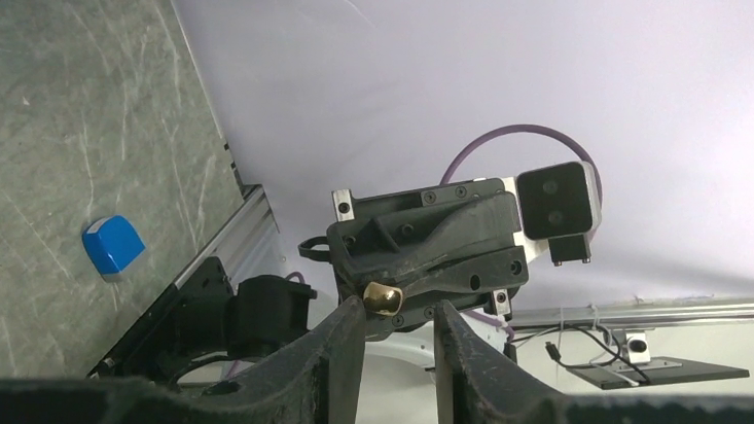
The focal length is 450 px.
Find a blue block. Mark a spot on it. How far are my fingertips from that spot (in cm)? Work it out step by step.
Where the fingertips would meet: pixel (398, 302), depth ~ 14.9 cm
Blue block: pixel (110, 237), depth ~ 39.4 cm
Ahead = object depth - fingertip depth = 39.4 - 14.9 = 24.5 cm
Right of the fingertips ~ -26.8 cm
Down from the fingertips ~ -2.9 cm
Distance = sqrt(ahead**2 + right**2 + down**2) = sqrt(24.5**2 + (-26.8)**2 + (-2.9)**2) = 36.4 cm
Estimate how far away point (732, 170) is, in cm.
65.5
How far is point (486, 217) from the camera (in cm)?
22.4
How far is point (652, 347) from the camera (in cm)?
80.8
